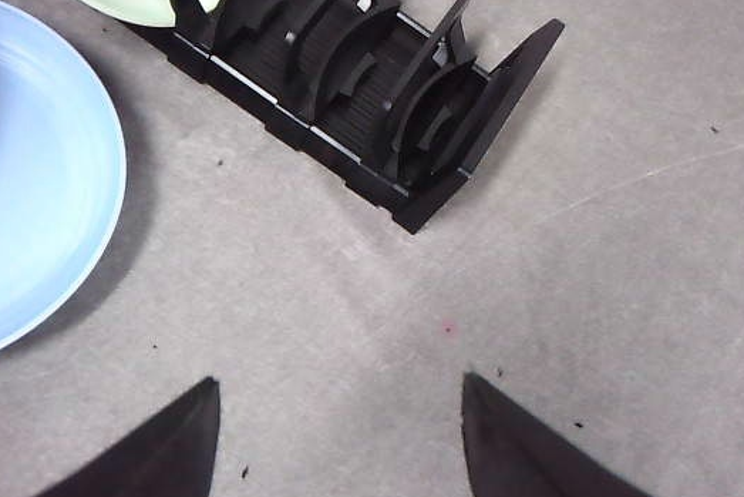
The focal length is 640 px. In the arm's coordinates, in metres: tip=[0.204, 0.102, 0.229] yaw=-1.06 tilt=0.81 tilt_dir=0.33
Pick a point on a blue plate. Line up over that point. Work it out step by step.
Blue plate: pixel (2, 177)
Going straight down, the gripper lands at: (256, 476)
Error right in the image ≈ -0.137 m
Error up in the image ≈ 0.135 m
Image right, in the arm's axes = (cos(yaw), sin(yaw)) = (cos(-1.06), sin(-1.06)) = (0.489, -0.872)
Image up, in the arm's axes = (-sin(yaw), cos(yaw)) = (0.872, 0.489)
Move = error right × image right + error up × image up = -0.137 × (0.489, -0.872) + 0.135 × (0.872, 0.489) = (0.051, 0.185) m
New position = tip + move = (0.204, 0.102) + (0.051, 0.185) = (0.255, 0.287) m
Length of the move = √(0.051² + 0.185²) = 0.192 m
Lined up before moving (within 0.02 m)? 0.192 ≥ 0.02, so no
